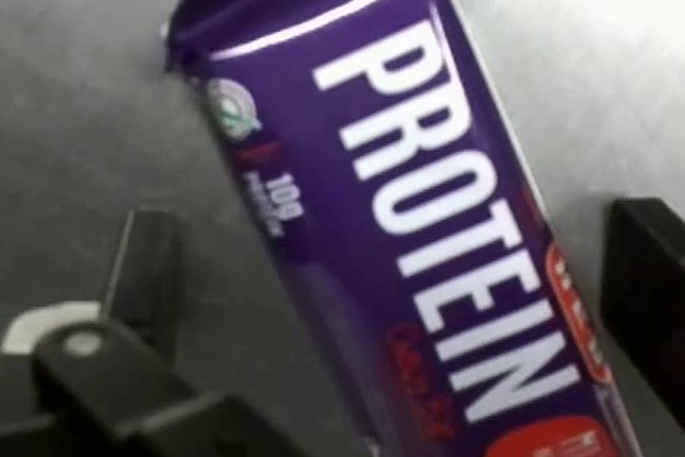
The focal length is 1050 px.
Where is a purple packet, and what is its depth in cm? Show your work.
Pixel: (324, 55)
Endpoints: (277, 265), (531, 183)
Size in the image = √((531 - 277)² + (265 - 183)²) = 267 px
Actual size ≈ 3.8 cm
Distance = focal length × actual size / size in the image = 1050 × 3.8 / 267 = 14.9 cm
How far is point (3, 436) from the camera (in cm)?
10.9
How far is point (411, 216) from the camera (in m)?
0.146
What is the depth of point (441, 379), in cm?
15.0
